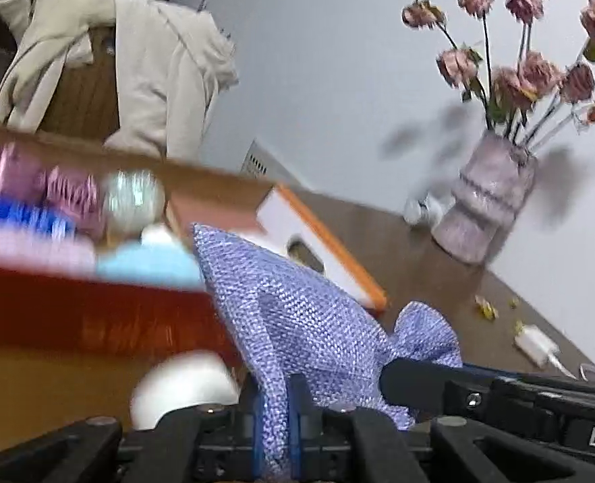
1. What's the z-distance of the lilac woven drawstring pouch located at 307,325 from the camera?
around 163 mm
2. I'd like the distance from the camera to the point at 420,187.
around 1141 mm
3. How far would I have to move to get from the point at 461,272 to the point at 67,29 in a straight line?
around 956 mm
4. depth of the point at 353,184
around 1322 mm
5. Which lies at the greater depth: the point at 401,172 or the point at 318,102?
the point at 318,102
6. Tell me the distance from the camera to the point at 67,29.
around 961 mm
7. is the camera less than 1200 mm away from the point at 461,272
yes
